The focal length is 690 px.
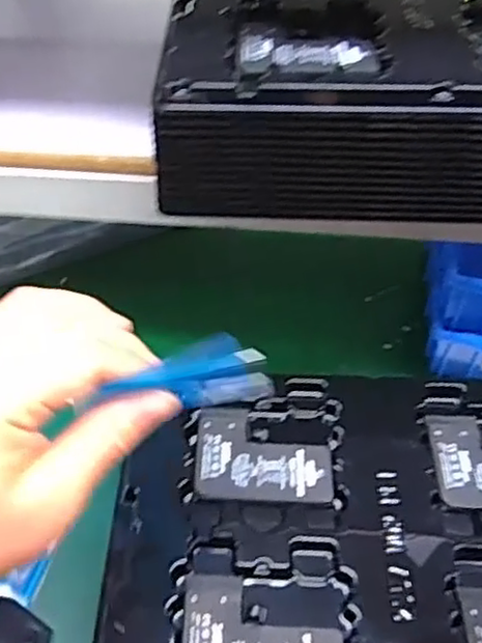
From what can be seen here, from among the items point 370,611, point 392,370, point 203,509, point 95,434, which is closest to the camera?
point 95,434

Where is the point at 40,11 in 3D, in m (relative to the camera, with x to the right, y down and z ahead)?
(-0.188, -0.291, 0.623)

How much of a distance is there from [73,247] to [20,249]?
5.1cm

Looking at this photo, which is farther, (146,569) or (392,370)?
(392,370)

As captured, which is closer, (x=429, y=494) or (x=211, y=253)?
(x=429, y=494)

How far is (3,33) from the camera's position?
603 millimetres

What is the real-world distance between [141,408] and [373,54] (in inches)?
9.37

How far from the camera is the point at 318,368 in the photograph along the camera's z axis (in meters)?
0.605

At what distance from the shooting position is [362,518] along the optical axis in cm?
37.6

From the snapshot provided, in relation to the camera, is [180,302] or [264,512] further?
[180,302]

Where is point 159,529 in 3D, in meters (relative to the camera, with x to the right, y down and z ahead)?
(-0.044, 0.109, 0.374)

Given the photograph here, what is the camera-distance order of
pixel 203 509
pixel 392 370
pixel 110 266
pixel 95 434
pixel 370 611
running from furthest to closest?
pixel 110 266 → pixel 392 370 → pixel 203 509 → pixel 370 611 → pixel 95 434

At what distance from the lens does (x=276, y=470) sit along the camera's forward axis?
1.309ft

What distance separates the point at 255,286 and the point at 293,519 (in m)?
0.341

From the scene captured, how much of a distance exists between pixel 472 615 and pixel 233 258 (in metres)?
0.416

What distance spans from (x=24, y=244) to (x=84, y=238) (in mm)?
59

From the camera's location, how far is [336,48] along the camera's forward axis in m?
0.377

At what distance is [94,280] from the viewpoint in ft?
2.256

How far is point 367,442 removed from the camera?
15.97 inches

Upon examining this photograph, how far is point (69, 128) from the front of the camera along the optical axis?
2.166ft

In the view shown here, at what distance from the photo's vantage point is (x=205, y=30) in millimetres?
386

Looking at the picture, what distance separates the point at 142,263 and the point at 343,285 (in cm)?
20.2

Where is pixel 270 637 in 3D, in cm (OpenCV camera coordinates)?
(1.3, 15.0, 34.3)
